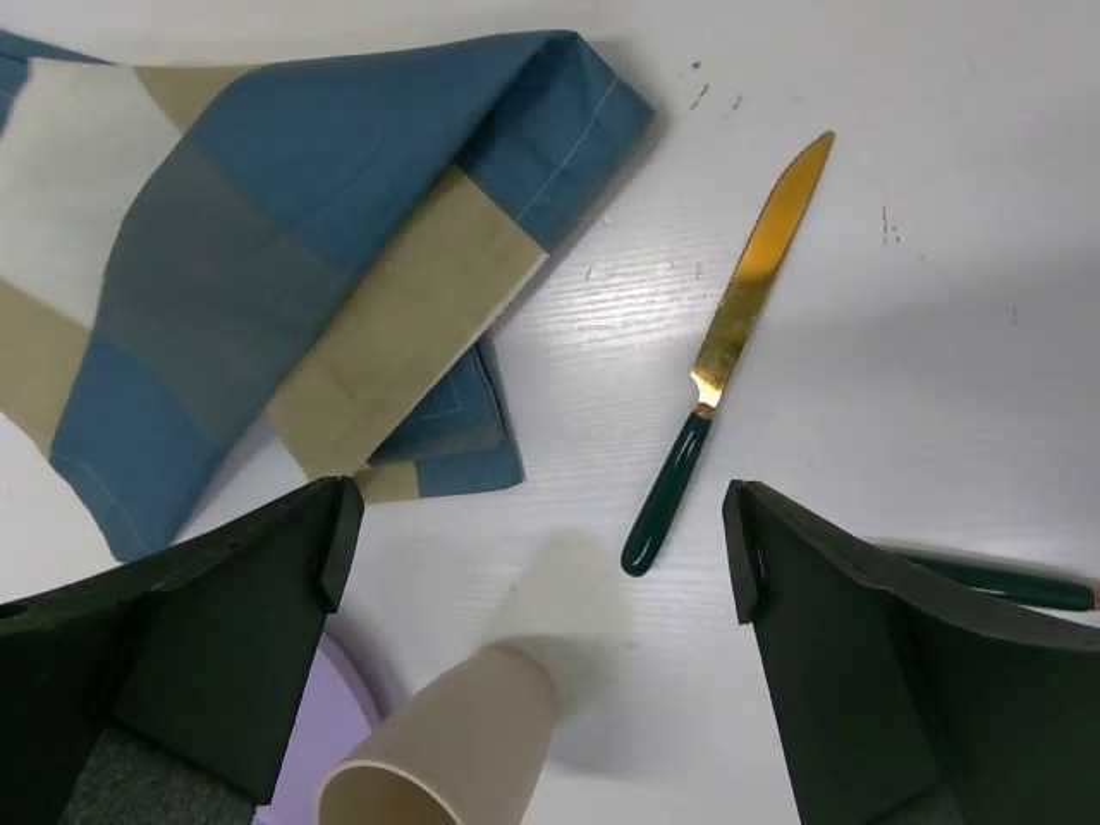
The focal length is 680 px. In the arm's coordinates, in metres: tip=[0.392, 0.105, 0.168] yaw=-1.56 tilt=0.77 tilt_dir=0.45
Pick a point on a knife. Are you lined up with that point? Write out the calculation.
Knife: at (743, 301)
Going straight down, the gripper lands at: (689, 391)
Offset right in the picture ≈ 0.021 m
Offset up in the picture ≈ 0.038 m
Picture right, in the arm's axes = (cos(yaw), sin(yaw)) = (cos(-1.56), sin(-1.56)) = (0.011, -1.000)
Picture up, in the arm's axes = (-sin(yaw), cos(yaw)) = (1.000, 0.011)
Move = offset right × picture right + offset up × picture up = 0.021 × (0.011, -1.000) + 0.038 × (1.000, 0.011) = (0.038, -0.021) m
Target = tip + move = (0.392, 0.105) + (0.038, -0.021) = (0.430, 0.084) m
Distance to move = √(0.038² + (-0.021)²) = 0.043 m
Lined up (within 0.02 m)? 0.043 ≥ 0.02, so no
